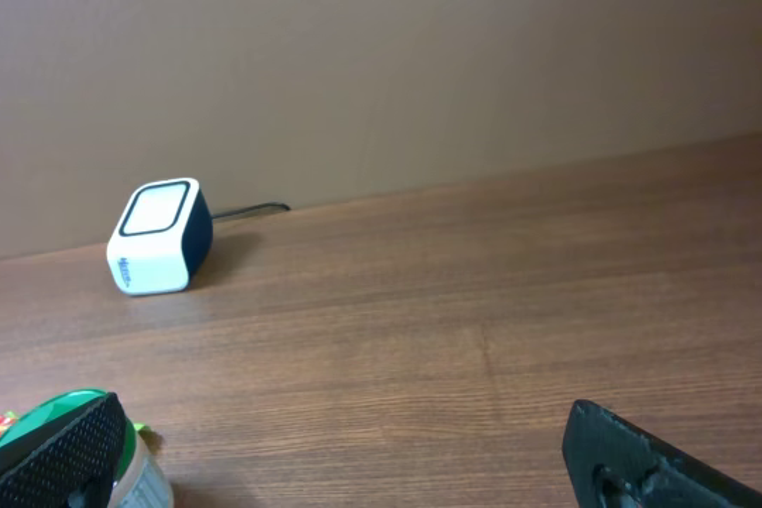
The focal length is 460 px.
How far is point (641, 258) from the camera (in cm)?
39.0
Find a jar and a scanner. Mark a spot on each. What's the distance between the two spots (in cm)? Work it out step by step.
Jar: at (146, 480), depth ≈ 22.7 cm
Scanner: at (160, 236), depth ≈ 48.3 cm
Offset across the image ≈ 16.2 cm
Depth offset = 48.3 - 22.7 = 25.6 cm
Total distance = √(offset across the image² + depth offset²) = √(16.2² + 25.6²) = 30.3 cm
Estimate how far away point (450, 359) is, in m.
0.333
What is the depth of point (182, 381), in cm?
36.9
